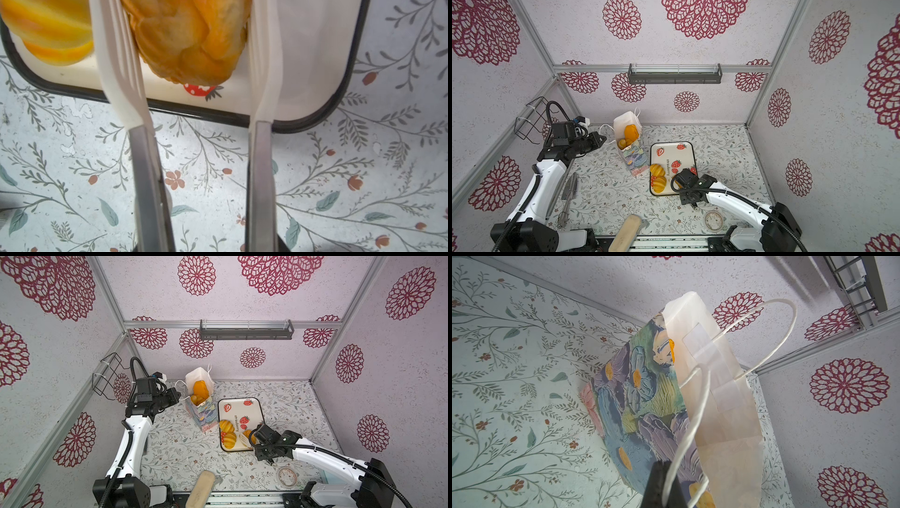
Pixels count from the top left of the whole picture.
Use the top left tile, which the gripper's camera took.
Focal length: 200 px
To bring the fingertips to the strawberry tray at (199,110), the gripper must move one centimetre to the left, three centimetres up and eight centimetres forward.
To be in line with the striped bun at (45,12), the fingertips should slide ten centimetres to the left.
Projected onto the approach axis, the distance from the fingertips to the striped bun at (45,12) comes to eight centimetres.
